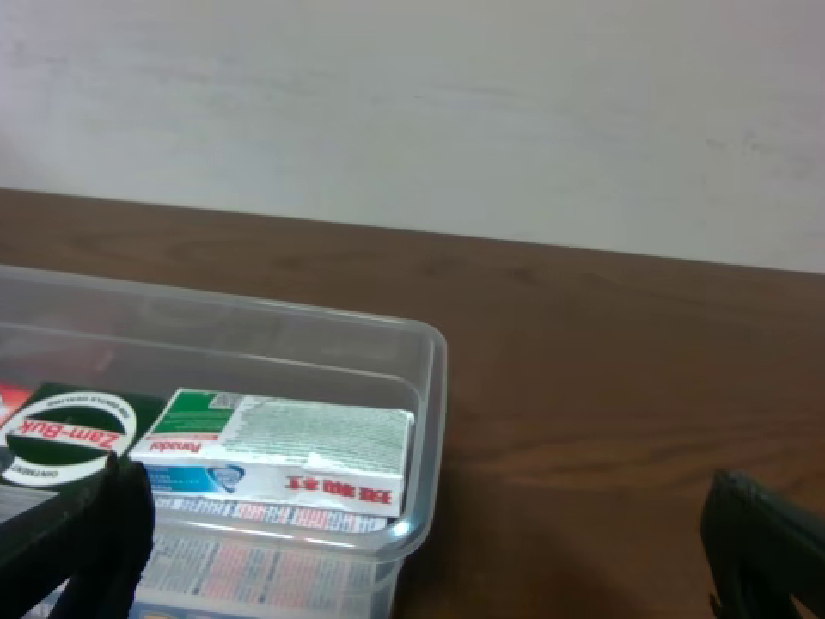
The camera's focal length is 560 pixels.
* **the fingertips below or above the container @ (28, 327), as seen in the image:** below
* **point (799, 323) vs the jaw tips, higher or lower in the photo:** higher
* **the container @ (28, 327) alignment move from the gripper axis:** 21.2 cm left; 6.0 cm down
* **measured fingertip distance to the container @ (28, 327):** 28.9 cm
